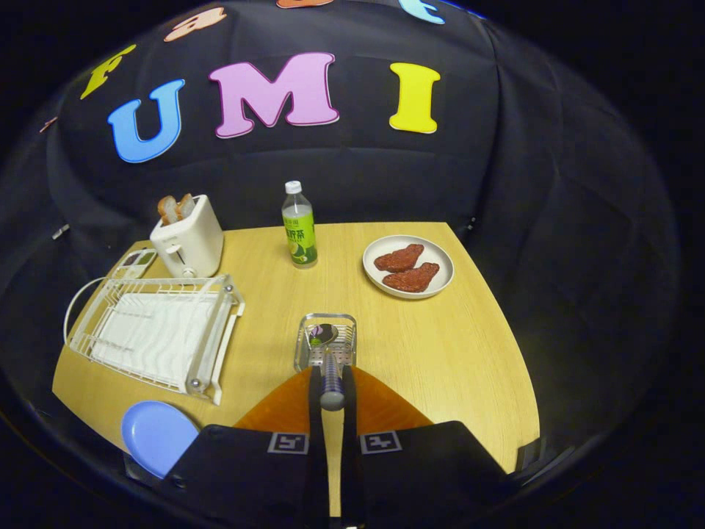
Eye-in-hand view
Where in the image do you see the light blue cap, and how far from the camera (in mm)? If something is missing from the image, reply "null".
null
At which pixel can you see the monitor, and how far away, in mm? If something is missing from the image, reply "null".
null
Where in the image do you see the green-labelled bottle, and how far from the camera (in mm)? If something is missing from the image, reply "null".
(299,228), 465 mm
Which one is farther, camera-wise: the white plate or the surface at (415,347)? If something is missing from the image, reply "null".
white plate
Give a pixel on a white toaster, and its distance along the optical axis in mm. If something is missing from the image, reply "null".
(189,239), 421 mm
